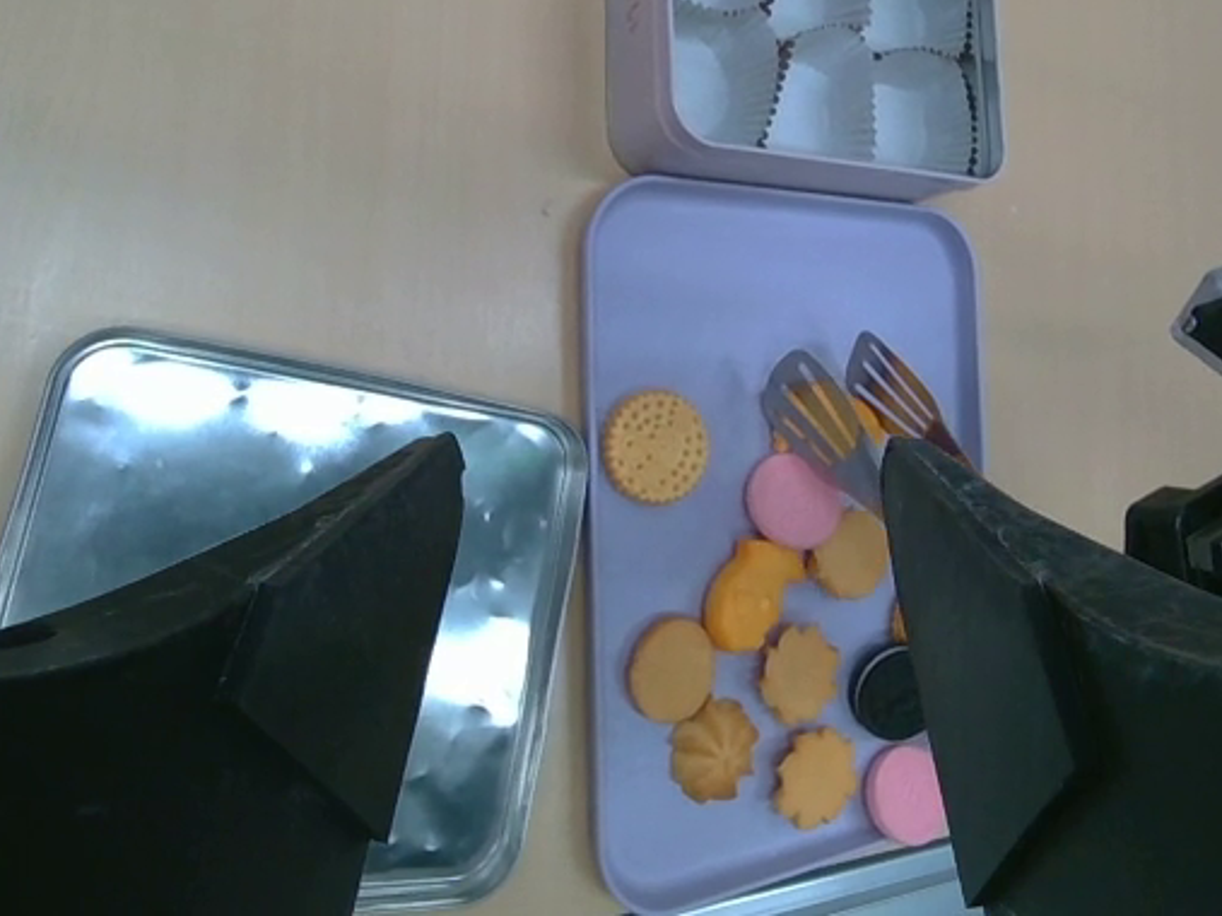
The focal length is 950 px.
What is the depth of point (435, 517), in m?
0.138
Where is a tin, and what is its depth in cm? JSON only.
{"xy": [642, 1], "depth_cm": 38.7}
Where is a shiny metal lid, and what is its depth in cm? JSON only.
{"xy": [172, 459], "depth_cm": 31.9}
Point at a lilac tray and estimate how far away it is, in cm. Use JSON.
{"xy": [678, 290], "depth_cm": 42.4}
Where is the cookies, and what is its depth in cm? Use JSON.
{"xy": [799, 676], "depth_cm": 42.2}
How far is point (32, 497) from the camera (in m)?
0.299
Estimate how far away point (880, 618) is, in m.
0.463
